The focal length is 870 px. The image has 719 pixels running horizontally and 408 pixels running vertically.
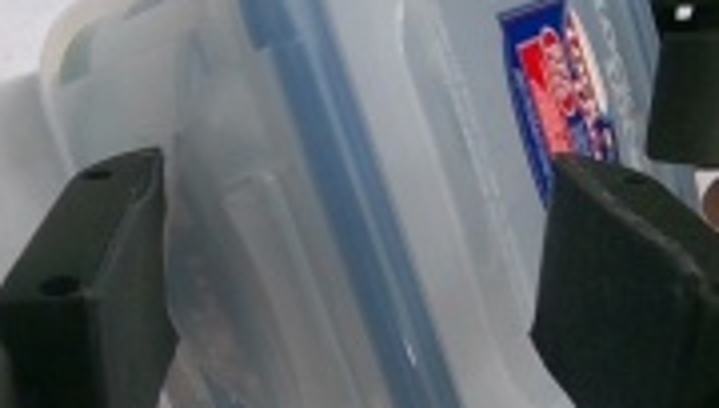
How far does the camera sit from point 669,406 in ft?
0.257

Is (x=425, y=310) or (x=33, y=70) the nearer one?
(x=425, y=310)

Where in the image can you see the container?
(393, 166)

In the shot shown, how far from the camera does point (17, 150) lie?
0.121m

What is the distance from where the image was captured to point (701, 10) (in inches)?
8.45

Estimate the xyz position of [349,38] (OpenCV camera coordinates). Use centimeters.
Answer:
(-0.1, -1.7, 9.3)

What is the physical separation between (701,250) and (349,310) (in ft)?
0.120

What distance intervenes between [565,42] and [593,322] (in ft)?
0.200

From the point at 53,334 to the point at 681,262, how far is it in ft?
0.185

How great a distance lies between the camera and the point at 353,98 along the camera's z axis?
94 mm

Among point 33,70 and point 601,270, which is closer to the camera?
point 601,270

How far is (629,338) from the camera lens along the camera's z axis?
0.086 metres

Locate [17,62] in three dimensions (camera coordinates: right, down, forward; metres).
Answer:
(-0.051, -0.021, 0.127)

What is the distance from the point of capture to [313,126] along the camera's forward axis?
0.091 m

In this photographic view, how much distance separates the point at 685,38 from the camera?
153 millimetres

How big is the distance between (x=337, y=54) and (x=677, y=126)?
86 mm

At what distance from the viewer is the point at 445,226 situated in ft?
0.345
